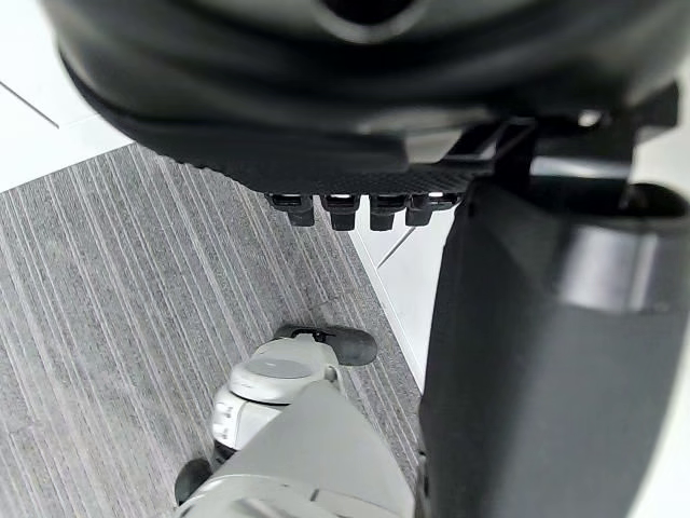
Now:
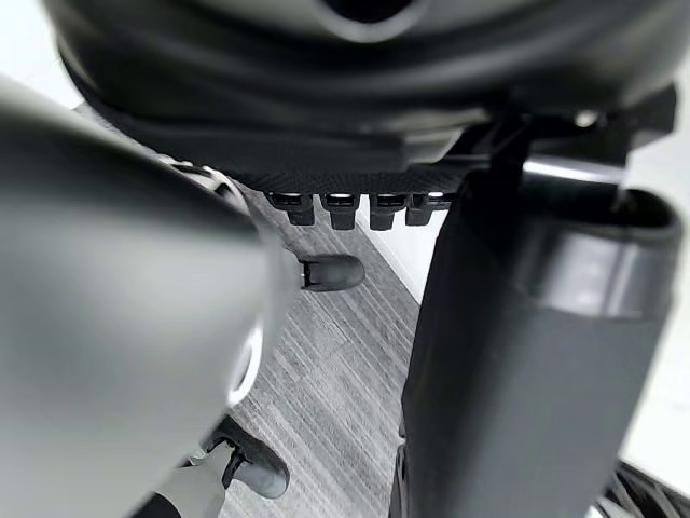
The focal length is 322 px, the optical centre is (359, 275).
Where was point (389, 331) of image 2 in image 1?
[388, 418]
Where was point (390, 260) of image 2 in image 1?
[405, 348]
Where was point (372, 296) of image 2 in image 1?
[379, 377]
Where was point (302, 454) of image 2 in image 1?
out of view
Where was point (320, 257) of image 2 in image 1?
[338, 328]
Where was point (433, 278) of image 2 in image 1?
on the gripper
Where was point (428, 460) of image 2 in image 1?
on the gripper
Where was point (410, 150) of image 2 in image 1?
on the gripper
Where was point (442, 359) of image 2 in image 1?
on the gripper
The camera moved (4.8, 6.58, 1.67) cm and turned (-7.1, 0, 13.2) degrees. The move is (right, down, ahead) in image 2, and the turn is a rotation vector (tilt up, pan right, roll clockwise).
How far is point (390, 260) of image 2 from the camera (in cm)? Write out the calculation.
Same point in image 1: (405, 348)
Lens distortion: small
With the camera's turn undone = (405, 348) rotated by (7.1, 0, -13.2) degrees = (415, 295)
Shift in y = 295 - 260 = 35 px
Pixels from centre = 295 - 275 = 20 px
Depth = (focal length · move down - pixels from centre · move ahead) / shift = (322 · 6.58 - 20 · 1.67) / 35 = (2118.76 - 33.4) / 35 = 2085.36 / 35 = 59.6 cm
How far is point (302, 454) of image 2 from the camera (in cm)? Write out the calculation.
Same point in image 1: out of view, so can't triangulate
Depth ≈ 63.2 cm
